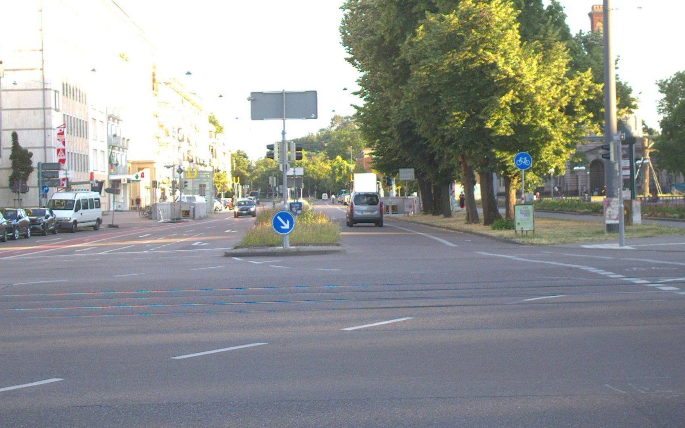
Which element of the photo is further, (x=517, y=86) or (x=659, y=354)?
(x=517, y=86)

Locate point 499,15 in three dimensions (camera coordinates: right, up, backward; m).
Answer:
(5.99, 7.52, -53.68)

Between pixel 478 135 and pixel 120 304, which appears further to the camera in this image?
pixel 478 135

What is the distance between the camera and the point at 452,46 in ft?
184

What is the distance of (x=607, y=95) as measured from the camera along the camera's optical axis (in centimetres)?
5741

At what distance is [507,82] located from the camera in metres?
54.5

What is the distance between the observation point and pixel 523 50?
53.5 metres

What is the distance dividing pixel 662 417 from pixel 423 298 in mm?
9822

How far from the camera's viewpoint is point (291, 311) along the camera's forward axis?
1848cm

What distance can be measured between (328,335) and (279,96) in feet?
89.1

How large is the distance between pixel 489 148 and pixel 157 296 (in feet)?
125

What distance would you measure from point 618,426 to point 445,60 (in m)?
46.1

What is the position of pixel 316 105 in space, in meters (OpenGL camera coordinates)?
(-0.78, 3.20, -41.83)

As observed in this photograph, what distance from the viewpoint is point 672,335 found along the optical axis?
14771mm

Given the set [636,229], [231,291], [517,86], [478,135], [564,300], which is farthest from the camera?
[478,135]

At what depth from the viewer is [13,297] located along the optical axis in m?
21.9

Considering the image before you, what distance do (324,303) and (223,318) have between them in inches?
85.1

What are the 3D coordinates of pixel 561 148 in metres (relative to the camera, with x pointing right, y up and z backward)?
(8.38, 2.49, -53.83)

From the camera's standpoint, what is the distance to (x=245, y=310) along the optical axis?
61.0ft

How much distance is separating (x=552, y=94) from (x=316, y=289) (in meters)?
31.5

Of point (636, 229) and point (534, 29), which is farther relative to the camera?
point (534, 29)

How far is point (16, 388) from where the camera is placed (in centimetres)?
1144

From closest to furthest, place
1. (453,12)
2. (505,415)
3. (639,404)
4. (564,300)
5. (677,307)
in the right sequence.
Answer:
1. (505,415)
2. (639,404)
3. (677,307)
4. (564,300)
5. (453,12)
